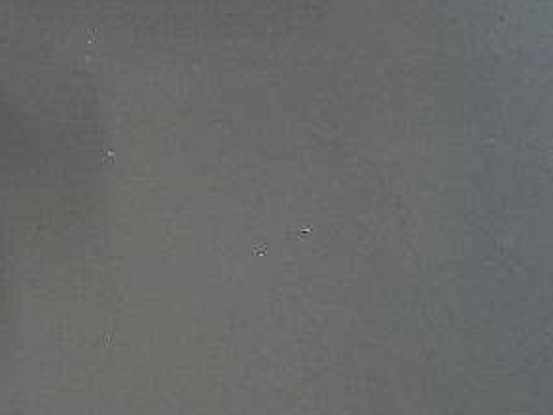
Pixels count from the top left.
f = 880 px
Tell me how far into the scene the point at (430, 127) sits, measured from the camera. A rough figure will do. 15in
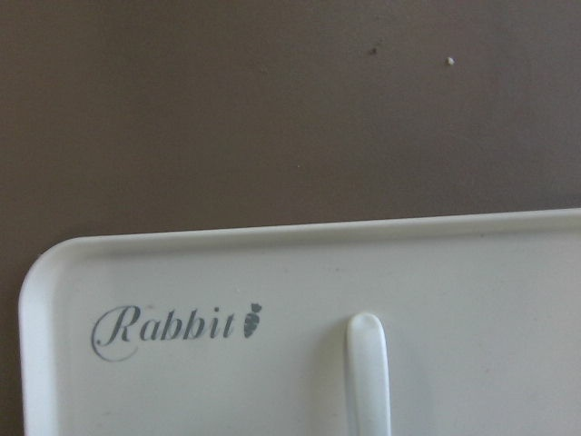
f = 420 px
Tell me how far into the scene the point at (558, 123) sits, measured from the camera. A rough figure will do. 8in
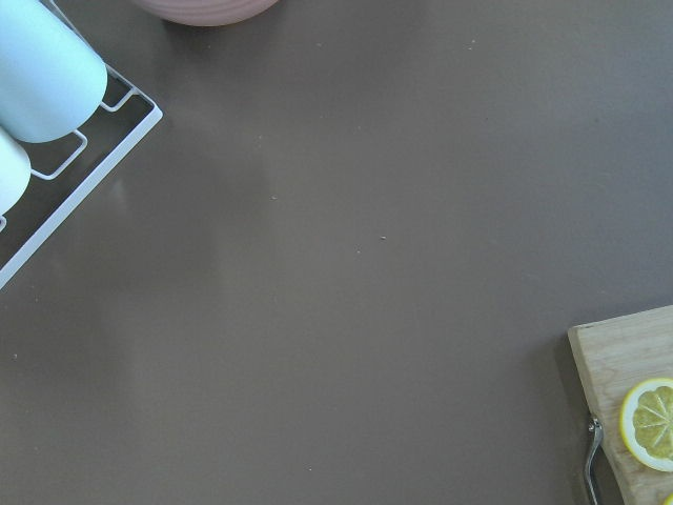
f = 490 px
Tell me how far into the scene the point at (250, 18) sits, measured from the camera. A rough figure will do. 16in
